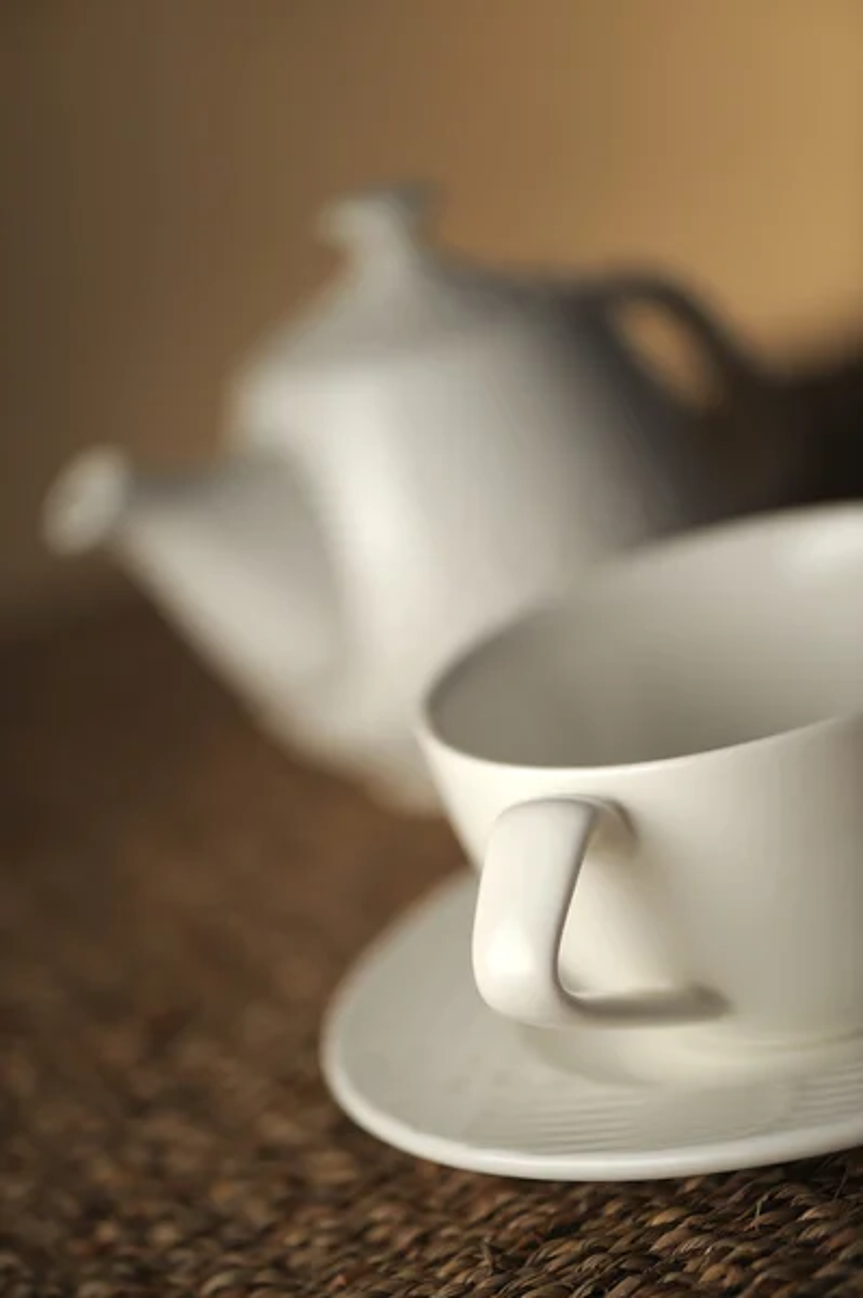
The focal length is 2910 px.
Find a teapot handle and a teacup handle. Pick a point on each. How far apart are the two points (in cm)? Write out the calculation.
Teapot handle: at (736, 375), depth ≈ 81.7 cm
Teacup handle: at (541, 920), depth ≈ 55.7 cm
Difference in the image plane ≈ 14.4 cm
Depth difference = 81.7 - 55.7 = 26.0 cm
Distance = √(difference in the image plane² + depth difference²) = √(14.4² + 26.0²) = 29.7 cm
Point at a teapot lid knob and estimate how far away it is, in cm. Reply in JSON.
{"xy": [377, 217], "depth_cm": 79.2}
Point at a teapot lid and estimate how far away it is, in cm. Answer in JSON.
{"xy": [383, 290], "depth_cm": 79.2}
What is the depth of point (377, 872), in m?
0.788
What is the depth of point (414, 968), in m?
0.654
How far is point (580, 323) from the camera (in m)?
0.780
